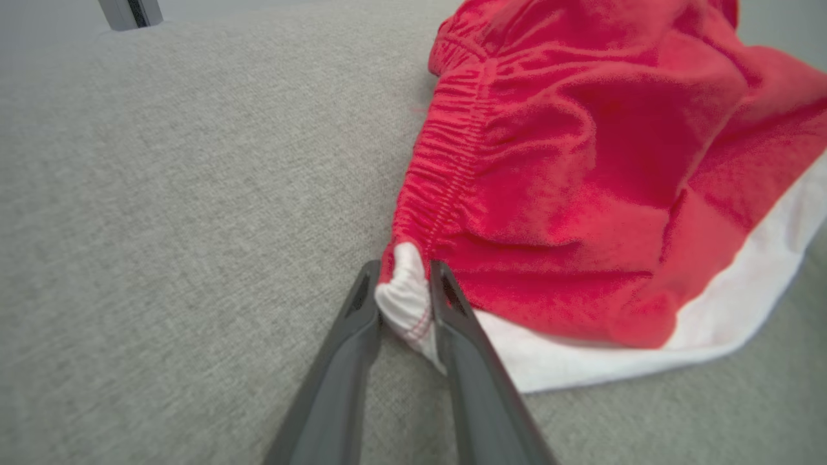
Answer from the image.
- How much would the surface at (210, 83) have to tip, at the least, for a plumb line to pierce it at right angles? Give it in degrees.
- 0°.
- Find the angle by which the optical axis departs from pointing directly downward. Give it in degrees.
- 41°.
